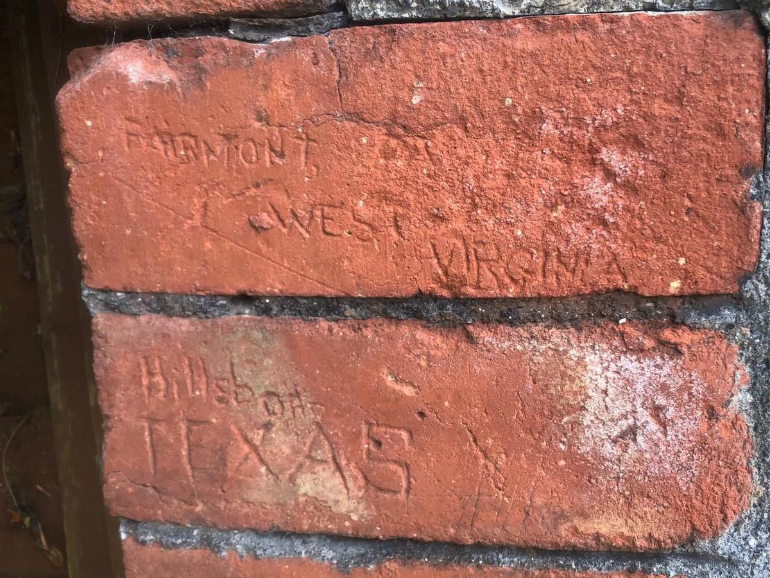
<question>Measure longest side of the red brick near (423,157). [centimeters] Use a full sentence.</question>
<answer>The length of the red brick near (423,157) is about 19.7 cm.</answer>
<question>What does the word 'fairmont' measure lengthwise? [centimeters] Use a full sentence.</question>
<answer>The object referred to as the word 'fairmont' is roughly 5.7 cm long.</answer>
<question>What's the straight distance from the word 'fairmont' near (227,147) over to the red brick near (423,157)? [centimeters] Use a full sentence.</question>
<answer>The distance separating the word 'fairmont' near (227,147) and the red brick near (423,157) is roughly 6.0 cm.</answer>
